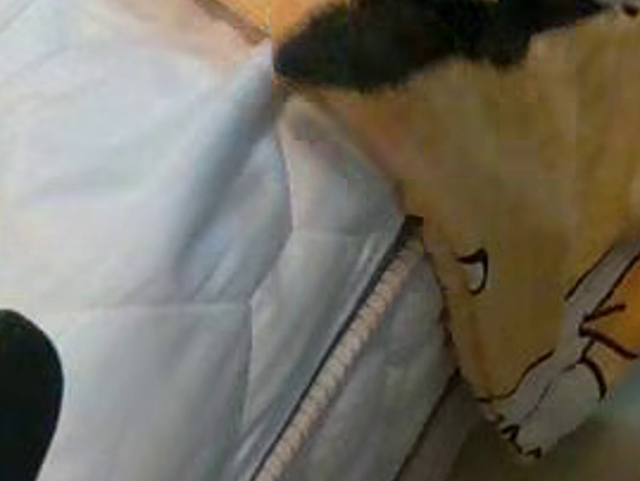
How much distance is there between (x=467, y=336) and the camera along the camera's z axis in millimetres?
494

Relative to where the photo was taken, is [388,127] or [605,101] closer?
[388,127]

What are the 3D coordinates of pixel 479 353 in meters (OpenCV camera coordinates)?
(0.084, 0.061, 0.514)

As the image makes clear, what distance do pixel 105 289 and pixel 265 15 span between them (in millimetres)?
114

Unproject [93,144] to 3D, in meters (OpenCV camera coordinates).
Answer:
(-0.073, -0.031, 0.312)

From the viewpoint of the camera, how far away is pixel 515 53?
0.918 ft

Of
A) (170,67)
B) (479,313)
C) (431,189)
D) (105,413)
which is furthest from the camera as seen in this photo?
(479,313)

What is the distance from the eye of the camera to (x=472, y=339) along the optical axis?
49.7 centimetres

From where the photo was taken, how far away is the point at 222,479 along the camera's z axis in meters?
0.324

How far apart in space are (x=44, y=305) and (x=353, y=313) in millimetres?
141

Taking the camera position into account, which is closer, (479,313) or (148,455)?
(148,455)

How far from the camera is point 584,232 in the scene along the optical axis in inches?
21.26

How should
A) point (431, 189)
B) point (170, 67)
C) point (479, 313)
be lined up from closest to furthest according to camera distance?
point (170, 67), point (431, 189), point (479, 313)

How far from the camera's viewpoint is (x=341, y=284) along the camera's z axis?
0.364m

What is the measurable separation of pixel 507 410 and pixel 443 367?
0.129 metres

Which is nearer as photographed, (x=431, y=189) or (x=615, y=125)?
(x=431, y=189)

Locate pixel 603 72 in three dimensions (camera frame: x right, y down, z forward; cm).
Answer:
(13.8, -8.2, 48.5)

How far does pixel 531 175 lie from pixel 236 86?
0.539 feet

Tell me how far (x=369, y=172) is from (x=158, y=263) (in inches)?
4.04

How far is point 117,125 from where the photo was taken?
0.316m

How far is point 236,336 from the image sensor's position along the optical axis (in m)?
0.317

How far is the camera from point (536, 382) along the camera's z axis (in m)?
0.619
